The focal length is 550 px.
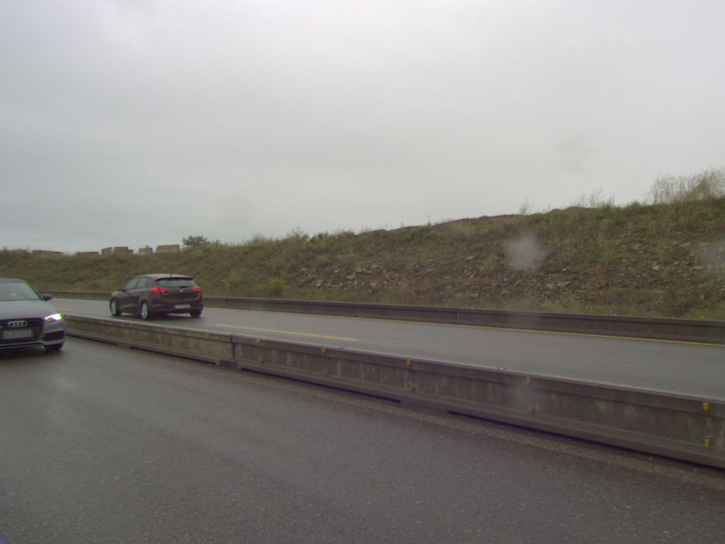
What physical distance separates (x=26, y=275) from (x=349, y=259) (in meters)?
47.1

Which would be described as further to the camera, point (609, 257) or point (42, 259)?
point (42, 259)

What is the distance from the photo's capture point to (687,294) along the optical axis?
1662cm

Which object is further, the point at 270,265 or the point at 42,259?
the point at 42,259

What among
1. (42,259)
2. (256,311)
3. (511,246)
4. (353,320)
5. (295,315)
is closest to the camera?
(353,320)

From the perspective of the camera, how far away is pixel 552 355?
9362 mm

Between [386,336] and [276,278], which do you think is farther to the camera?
[276,278]

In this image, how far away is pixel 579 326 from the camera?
12.3m

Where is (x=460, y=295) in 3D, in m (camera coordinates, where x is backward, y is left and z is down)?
(-22.54, -4.09, 0.95)

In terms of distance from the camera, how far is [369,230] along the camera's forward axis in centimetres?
3332

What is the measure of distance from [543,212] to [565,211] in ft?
3.82

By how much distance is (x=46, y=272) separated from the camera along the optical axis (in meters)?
61.0

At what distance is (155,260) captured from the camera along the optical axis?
53256 millimetres

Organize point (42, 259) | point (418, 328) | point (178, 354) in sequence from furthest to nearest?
point (42, 259) > point (418, 328) > point (178, 354)

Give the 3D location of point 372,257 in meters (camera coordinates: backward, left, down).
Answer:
(-31.36, -0.60, -0.81)

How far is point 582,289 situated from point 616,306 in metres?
3.22

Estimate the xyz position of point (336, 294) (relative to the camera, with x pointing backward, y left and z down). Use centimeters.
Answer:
(-2843, 128, 110)

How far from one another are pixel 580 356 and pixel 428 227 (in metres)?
23.6

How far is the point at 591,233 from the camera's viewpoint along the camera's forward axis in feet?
75.6

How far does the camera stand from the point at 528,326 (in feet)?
43.4

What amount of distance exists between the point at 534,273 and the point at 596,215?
545 centimetres

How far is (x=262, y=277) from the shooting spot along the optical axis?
3630 centimetres

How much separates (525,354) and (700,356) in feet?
9.53
